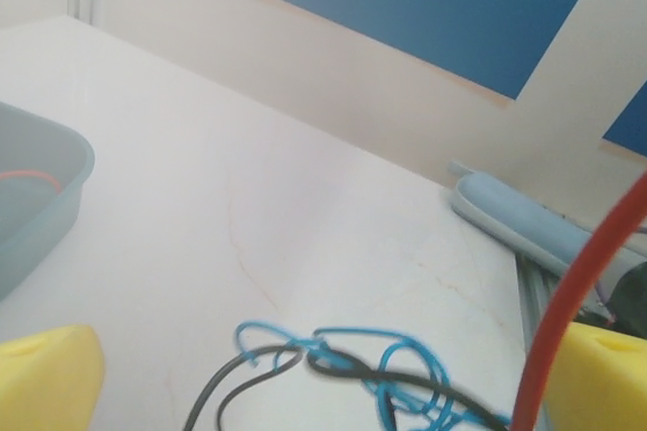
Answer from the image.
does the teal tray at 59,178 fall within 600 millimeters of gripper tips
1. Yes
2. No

1. Yes

